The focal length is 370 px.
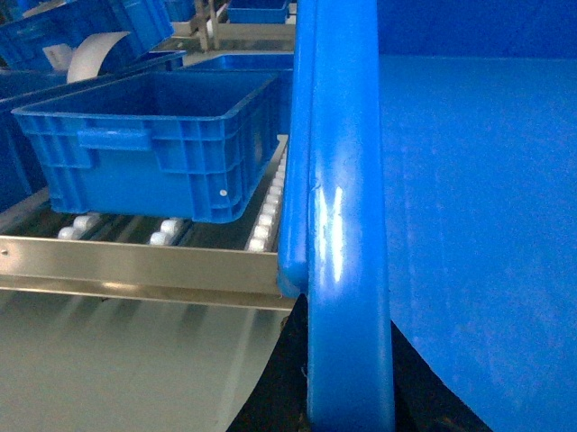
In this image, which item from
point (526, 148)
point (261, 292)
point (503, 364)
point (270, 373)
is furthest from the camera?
point (261, 292)

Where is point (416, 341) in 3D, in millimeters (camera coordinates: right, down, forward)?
(64, 64, 199)

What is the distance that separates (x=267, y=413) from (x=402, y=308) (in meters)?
0.170

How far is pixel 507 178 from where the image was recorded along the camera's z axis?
9.89 inches

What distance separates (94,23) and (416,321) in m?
1.058

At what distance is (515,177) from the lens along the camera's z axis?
0.825 ft

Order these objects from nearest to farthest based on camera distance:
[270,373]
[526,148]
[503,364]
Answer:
[270,373], [503,364], [526,148]

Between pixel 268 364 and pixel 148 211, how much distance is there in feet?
1.775

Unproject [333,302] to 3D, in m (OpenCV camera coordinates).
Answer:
(0.006, 0.014, 0.068)

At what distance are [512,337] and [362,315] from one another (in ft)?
0.630

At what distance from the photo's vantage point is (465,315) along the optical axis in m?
0.216

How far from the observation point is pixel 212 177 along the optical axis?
1.662ft

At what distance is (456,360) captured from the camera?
0.673 feet

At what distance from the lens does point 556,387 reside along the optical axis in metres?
0.203

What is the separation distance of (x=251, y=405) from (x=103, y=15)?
3.655ft

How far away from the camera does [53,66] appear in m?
0.922

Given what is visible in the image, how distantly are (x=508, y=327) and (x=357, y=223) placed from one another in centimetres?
19.2

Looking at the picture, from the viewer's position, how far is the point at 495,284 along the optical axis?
0.226 meters

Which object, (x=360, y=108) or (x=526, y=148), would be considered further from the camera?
(x=526, y=148)

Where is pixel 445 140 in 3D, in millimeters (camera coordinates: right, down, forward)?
(106, -62, 263)

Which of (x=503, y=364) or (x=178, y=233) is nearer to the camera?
(x=503, y=364)

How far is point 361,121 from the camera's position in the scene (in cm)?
8.1

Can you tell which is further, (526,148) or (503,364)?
(526,148)
